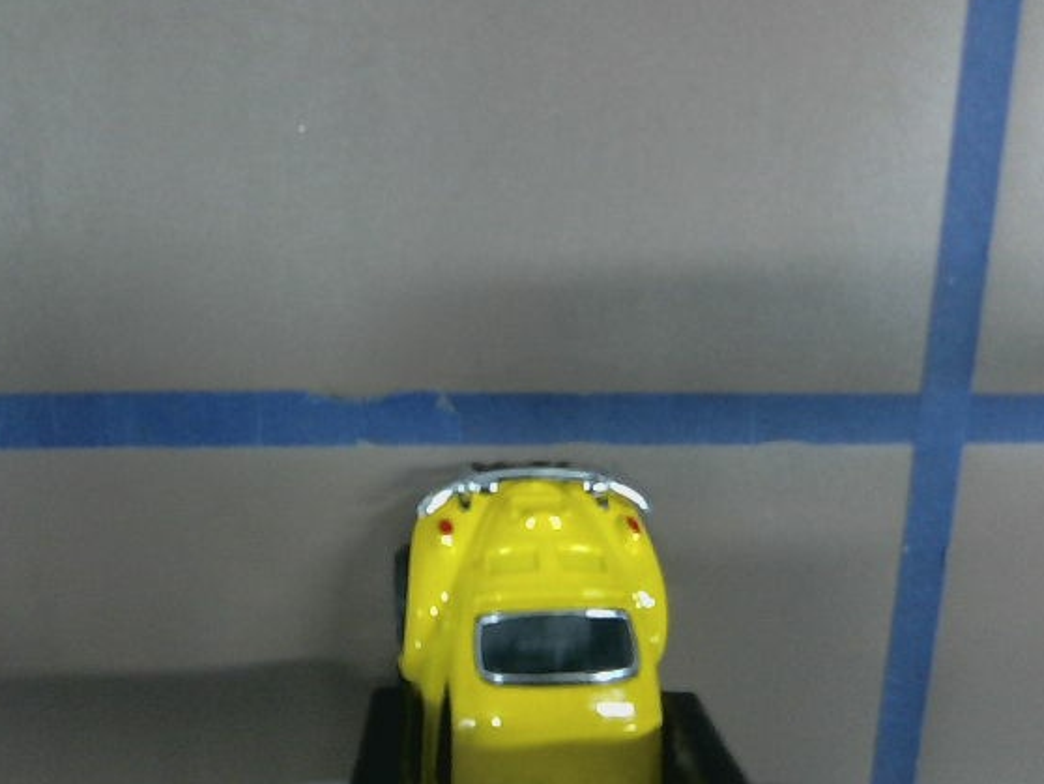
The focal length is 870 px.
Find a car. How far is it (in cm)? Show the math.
Position in the image: (530, 590)
Endpoints: (399, 670), (657, 670)
Apparent size = 657 - 399 = 258 px
Real size ≈ 4.2 cm
Distance from the camera = focal length × real size / apparent size = 870 × 4.2 / 258 = 14.2 cm
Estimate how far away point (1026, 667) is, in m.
0.183
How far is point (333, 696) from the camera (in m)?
0.172
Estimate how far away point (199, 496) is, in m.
0.160
